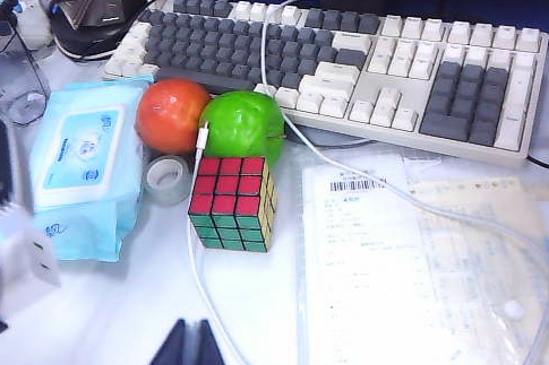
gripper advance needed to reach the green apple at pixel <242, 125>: 12.4 inches
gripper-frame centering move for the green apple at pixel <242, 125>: 0.2 inches right and 5.9 inches down
